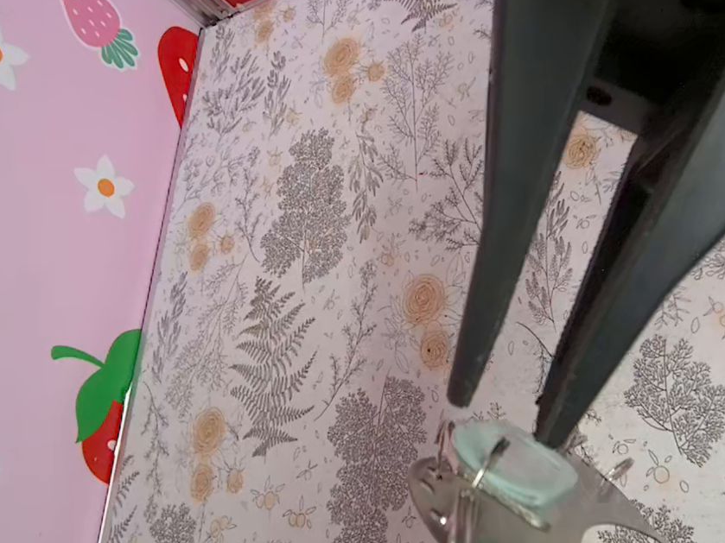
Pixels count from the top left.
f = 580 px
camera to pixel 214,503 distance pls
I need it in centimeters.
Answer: Looks like 53 cm.
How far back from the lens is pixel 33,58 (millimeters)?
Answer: The camera is 651 mm from pixel 33,58.
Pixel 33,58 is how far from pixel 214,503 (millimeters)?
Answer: About 455 mm.
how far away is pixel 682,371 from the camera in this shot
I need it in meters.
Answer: Somewhere near 0.33 m.
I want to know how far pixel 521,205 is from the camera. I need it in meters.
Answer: Depth: 0.09 m.
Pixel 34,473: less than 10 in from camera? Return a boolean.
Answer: False
